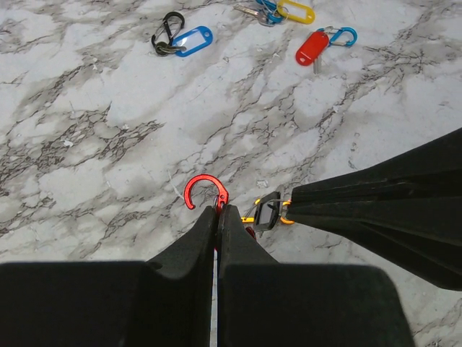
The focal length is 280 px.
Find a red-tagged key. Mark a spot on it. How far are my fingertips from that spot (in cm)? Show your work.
Where the fingertips would meet: at (219, 212), depth ~ 14.9 cm
Red-tagged key: at (316, 43), depth ~ 32.3 cm
Ahead = object depth - fingertip depth = 32.3 - 14.9 = 17.4 cm
Right of the fingertips ~ 10.3 cm
Down from the fingertips ~ -17.3 cm
Distance = sqrt(ahead**2 + right**2 + down**2) = sqrt(17.4**2 + 10.3**2 + (-17.3)**2) = 26.6 cm
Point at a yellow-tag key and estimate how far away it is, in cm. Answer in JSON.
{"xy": [299, 12], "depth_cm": 33.5}
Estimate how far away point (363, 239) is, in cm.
13.0
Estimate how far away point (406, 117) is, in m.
0.320
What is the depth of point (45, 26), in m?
0.298
